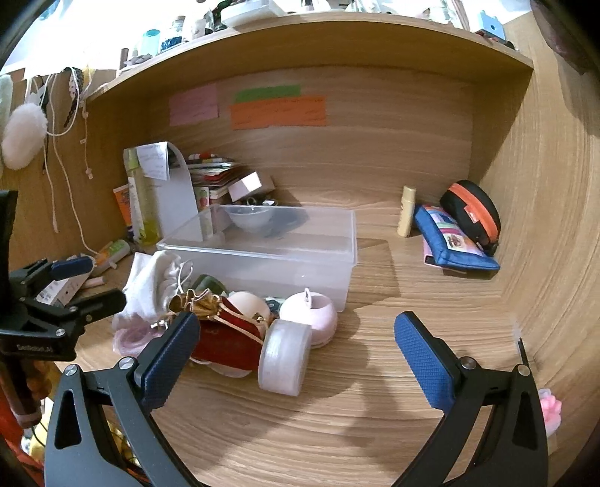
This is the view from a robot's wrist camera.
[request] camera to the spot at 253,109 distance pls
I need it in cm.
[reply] 42.1
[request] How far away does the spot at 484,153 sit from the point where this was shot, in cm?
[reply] 29.7
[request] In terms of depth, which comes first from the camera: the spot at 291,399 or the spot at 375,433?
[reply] spot at 375,433
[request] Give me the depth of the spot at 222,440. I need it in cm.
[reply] 13.3
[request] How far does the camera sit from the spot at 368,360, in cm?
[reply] 20.6
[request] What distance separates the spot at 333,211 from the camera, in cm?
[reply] 36.9
